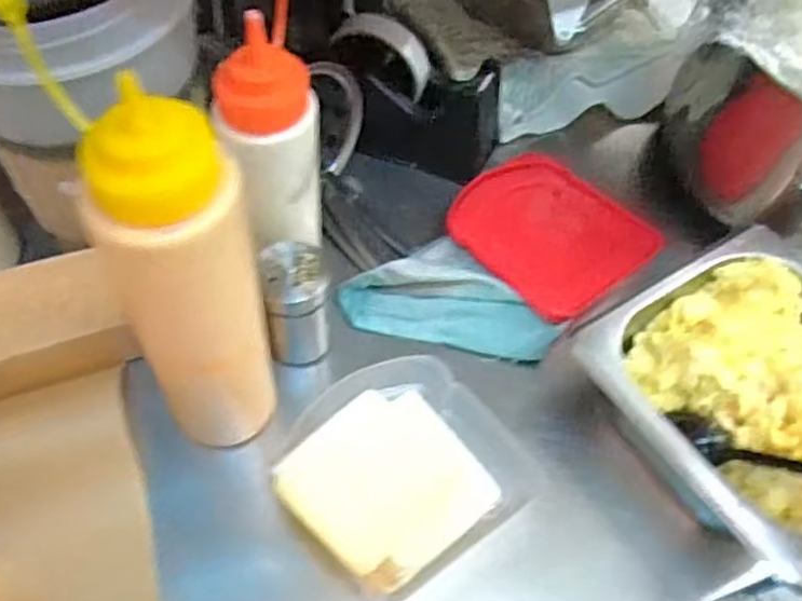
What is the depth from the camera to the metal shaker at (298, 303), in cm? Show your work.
Edges: (287, 240), (309, 364)
Physical span across the line of sight ≈ 8.4 cm
Span in the image = √((309 - 287)² + (364 - 240)²) = 126 px
Focal length ≈ 700 px
Distance from the camera = focal length × physical span / span in the image = 700 × 8.4 / 126 = 46.7 cm
